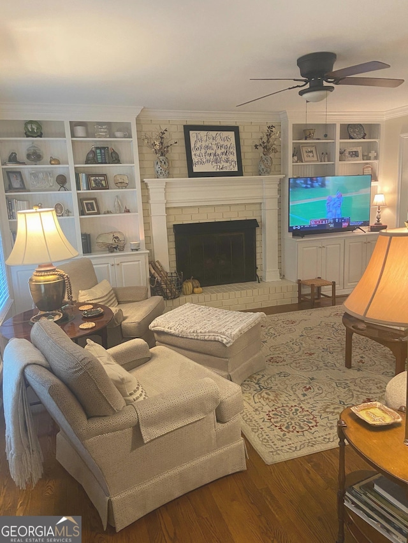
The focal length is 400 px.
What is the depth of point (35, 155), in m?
4.555
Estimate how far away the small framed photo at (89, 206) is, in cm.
489.5
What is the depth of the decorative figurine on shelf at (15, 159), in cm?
442.6
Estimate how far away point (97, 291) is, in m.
3.758
